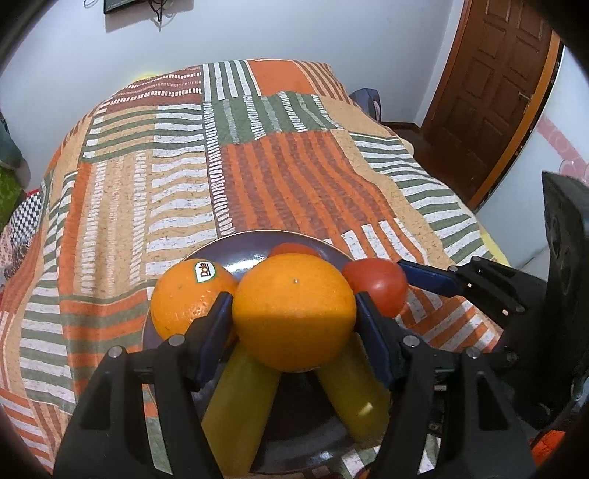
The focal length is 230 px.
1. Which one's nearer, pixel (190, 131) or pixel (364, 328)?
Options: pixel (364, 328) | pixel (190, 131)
pixel (364, 328)
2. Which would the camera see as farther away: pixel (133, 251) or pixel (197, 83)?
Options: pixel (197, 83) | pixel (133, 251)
pixel (197, 83)
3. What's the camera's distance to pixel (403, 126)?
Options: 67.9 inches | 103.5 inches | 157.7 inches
67.9 inches
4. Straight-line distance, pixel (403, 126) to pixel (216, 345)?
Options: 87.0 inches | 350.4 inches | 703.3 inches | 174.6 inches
87.0 inches
